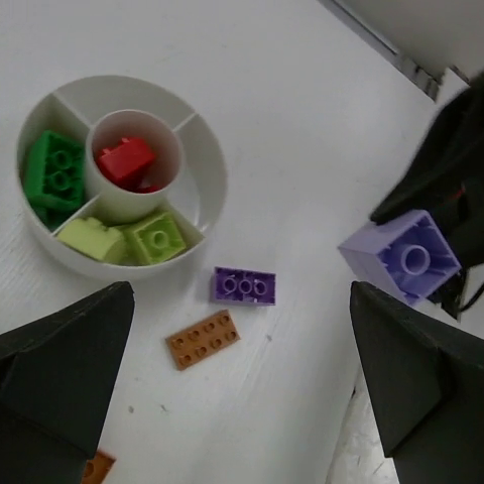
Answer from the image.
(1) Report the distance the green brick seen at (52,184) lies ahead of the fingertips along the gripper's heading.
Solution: about 4.8 inches
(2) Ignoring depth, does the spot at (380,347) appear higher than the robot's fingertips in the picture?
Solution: no
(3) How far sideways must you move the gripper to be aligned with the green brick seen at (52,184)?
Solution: left 5.2 inches
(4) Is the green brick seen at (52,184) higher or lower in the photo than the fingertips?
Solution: higher
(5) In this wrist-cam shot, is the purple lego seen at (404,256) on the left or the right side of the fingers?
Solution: right
